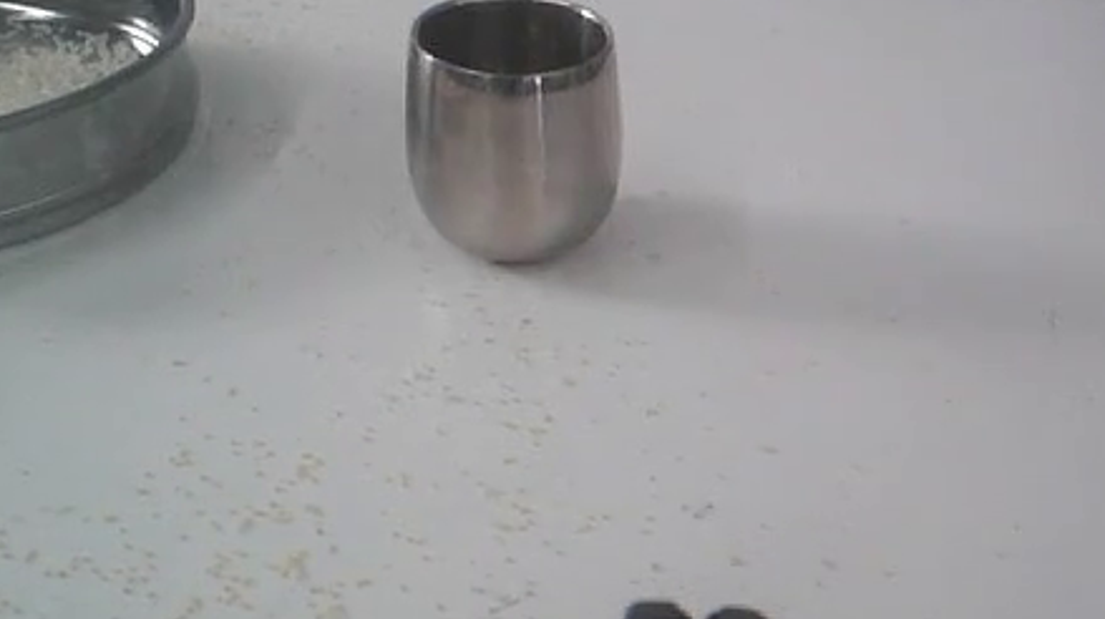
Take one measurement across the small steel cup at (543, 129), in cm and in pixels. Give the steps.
True size ≈ 7.2 cm
Edges: (409, 129), (620, 129)
Size in the image = 620 - 409 = 211 px
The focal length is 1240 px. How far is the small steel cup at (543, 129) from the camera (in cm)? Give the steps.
Depth = focal length · true size / size in the image = 1240 · 7.2 / 211 = 42.3 cm
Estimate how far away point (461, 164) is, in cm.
42.2
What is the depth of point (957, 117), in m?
0.575
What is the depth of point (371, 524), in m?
0.348
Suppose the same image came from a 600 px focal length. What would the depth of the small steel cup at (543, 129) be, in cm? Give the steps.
Depth = focal length · true size / size in the image = 600 · 7.2 / 211 = 20.5 cm
